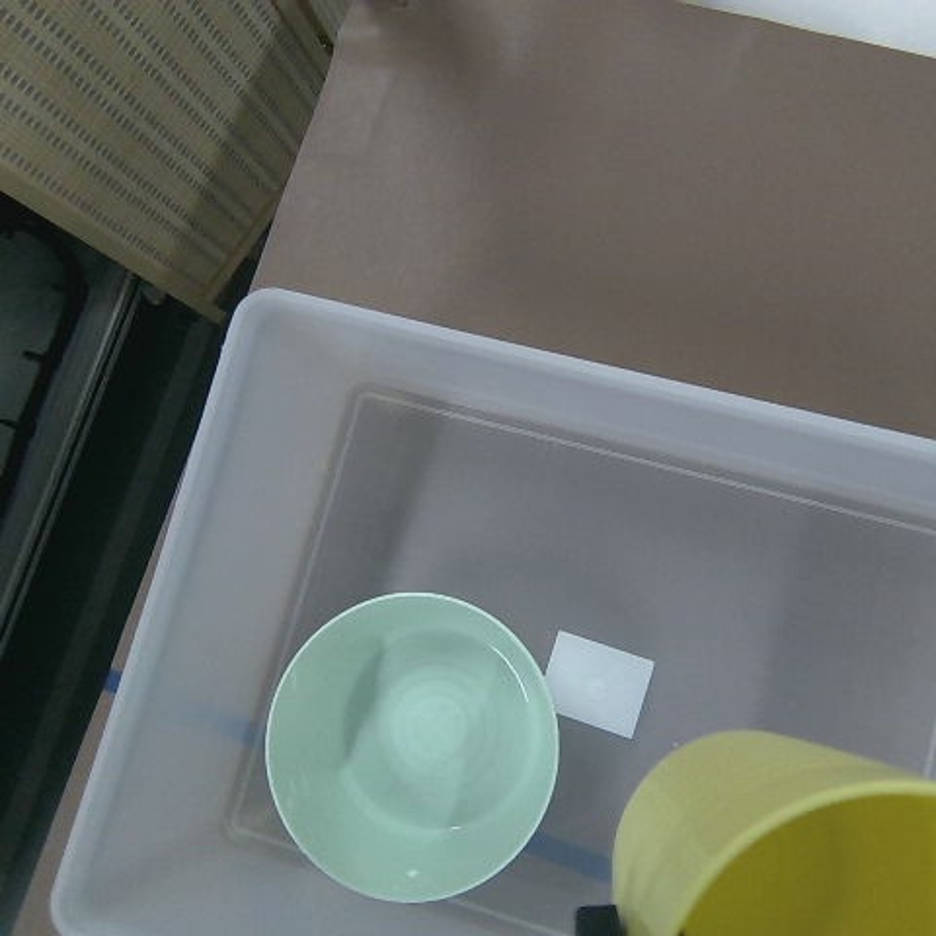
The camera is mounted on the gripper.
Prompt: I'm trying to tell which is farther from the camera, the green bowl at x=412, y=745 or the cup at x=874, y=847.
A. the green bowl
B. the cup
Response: A

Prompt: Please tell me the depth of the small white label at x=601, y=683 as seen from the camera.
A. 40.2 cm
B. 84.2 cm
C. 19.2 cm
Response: A

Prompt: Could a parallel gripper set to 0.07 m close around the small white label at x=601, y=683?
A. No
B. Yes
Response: B

